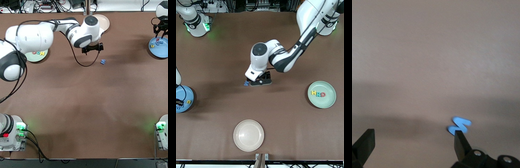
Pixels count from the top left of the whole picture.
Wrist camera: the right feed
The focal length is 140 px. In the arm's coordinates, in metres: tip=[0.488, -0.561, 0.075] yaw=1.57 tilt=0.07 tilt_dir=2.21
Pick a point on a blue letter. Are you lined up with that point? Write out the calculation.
Blue letter: pixel (459, 125)
Going straight down, the gripper lands at: (415, 118)
Error right in the picture ≈ 0.079 m
Error up in the picture ≈ -0.014 m
Picture right, in the arm's axes = (cos(yaw), sin(yaw)) = (cos(1.57), sin(1.57)) = (0.001, 1.000)
Picture up, in the arm's axes = (-sin(yaw), cos(yaw)) = (-1.000, 0.001)
Move = error right × picture right + error up × picture up = 0.079 × (0.001, 1.000) + (-0.014) × (-1.000, 0.001) = (0.014, 0.079) m
Target = tip + move = (0.488, -0.561) + (0.014, 0.079) = (0.502, -0.482) m
Distance to move = √(0.014² + 0.079²) = 0.080 m
Lined up (within 0.02 m)? 0.080 ≥ 0.02, so no
